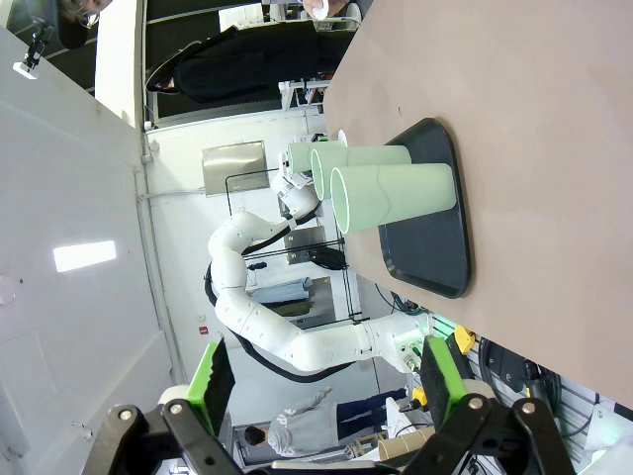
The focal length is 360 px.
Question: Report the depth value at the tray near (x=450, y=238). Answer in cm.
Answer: 49 centimeters

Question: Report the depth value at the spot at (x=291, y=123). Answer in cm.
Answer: 431 centimeters

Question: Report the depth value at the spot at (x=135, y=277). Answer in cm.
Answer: 350 centimeters

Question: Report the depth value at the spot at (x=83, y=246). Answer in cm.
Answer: 249 centimeters

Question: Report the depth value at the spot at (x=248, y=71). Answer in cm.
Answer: 220 centimeters

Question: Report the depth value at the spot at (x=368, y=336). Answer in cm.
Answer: 98 centimeters

